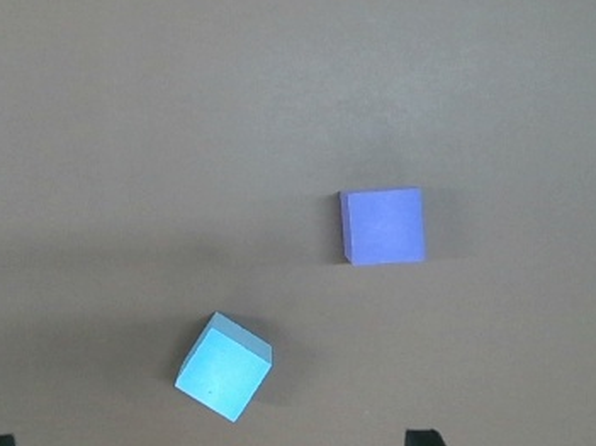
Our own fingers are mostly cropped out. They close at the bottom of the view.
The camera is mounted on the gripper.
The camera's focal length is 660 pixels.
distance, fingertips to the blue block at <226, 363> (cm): 38.7
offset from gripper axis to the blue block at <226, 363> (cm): left: 0.9, down: 11.6
